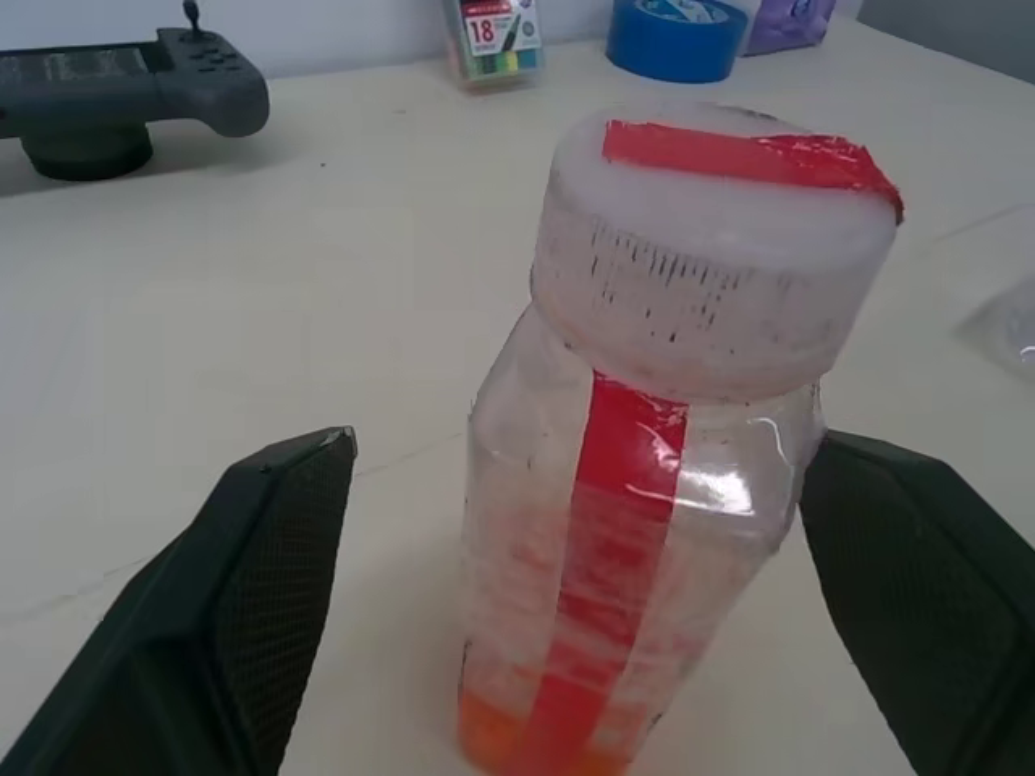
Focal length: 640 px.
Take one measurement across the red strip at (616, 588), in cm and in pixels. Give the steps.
Real size ≈ 1.3 cm
Edges: (561, 576), (650, 596)
Apparent size = √((650 - 561)² + (596 - 576)²) = 91 px
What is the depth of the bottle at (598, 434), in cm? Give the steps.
Real size ≈ 4.4 cm
Edges: (479, 396), (796, 498)
Apparent size = √((796 - 479)² + (498 - 396)²) = 333 px
Distance = focal length · real size / apparent size = 640 · 4.4 / 333 = 8.5 cm
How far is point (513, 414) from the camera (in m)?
0.086
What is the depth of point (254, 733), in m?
0.065
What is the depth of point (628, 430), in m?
0.078
